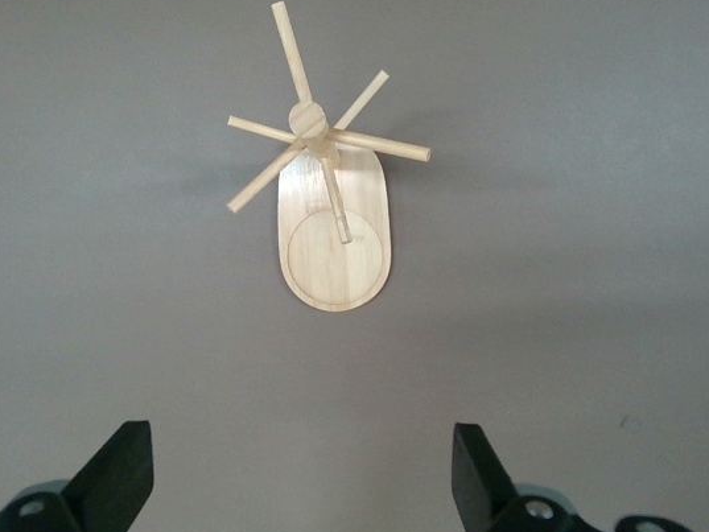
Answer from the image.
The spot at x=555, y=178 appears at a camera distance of 63.0 cm.
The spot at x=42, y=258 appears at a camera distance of 63.9 cm.
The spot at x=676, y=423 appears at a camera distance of 66.6 cm.
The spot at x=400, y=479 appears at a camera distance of 67.5 cm.
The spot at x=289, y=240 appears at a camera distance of 62.7 cm.
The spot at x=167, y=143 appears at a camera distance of 62.3 cm.
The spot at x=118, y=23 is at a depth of 60.6 cm.
